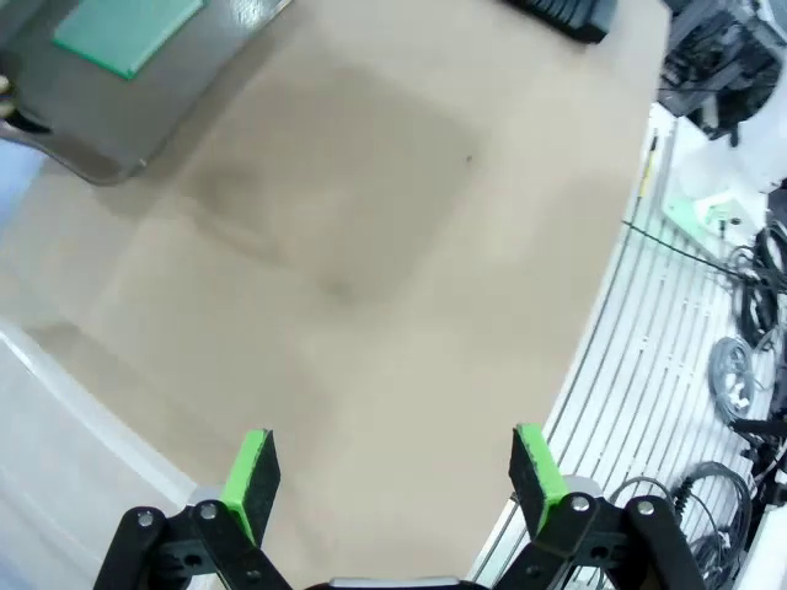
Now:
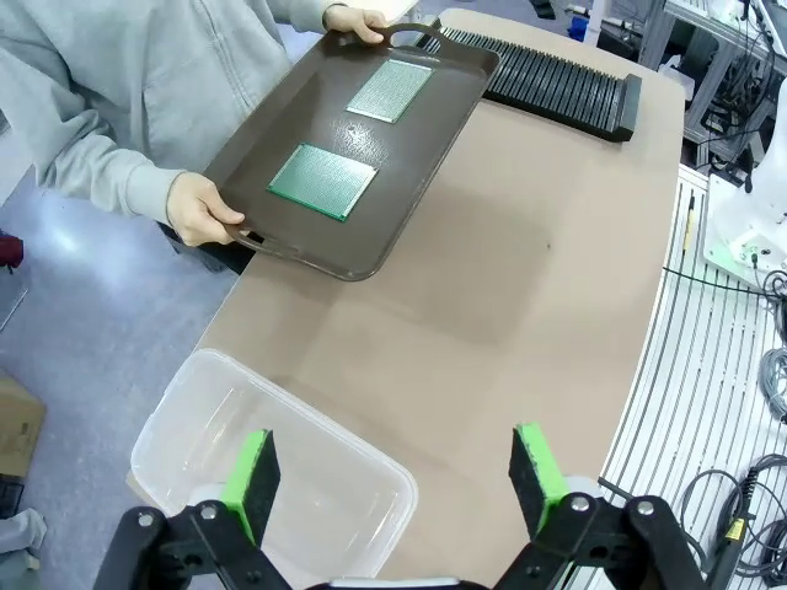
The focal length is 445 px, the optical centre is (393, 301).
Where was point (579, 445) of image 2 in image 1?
[484, 460]
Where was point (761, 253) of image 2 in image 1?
[730, 222]
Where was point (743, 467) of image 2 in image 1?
[676, 475]
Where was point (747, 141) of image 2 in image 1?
[700, 101]
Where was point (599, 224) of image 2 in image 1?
[546, 142]
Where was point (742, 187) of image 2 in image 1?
[720, 140]
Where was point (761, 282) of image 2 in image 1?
[725, 255]
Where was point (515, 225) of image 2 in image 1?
[425, 124]
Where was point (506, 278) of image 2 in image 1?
[400, 198]
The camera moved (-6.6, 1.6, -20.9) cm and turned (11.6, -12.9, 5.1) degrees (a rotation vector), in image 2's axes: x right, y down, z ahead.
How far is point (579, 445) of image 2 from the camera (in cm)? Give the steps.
In image 1: (484, 460)
Lens distortion: too large to triangulate
Depth ≈ 52.6 cm
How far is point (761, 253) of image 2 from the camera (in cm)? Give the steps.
In image 1: (730, 222)
Lens distortion: too large to triangulate
Depth ≈ 68.5 cm
